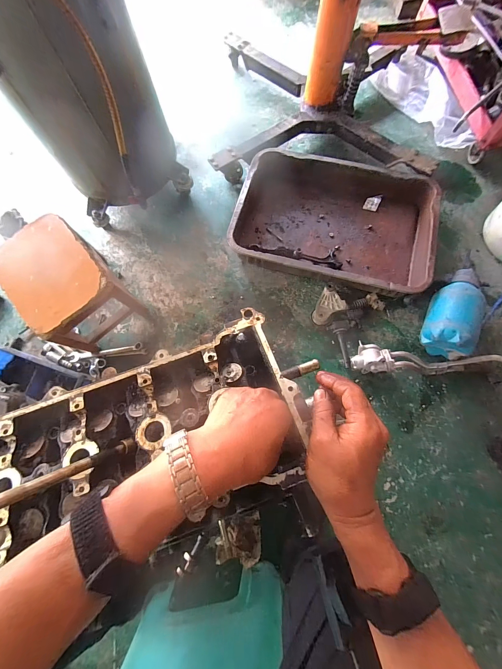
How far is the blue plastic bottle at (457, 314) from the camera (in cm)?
80.8
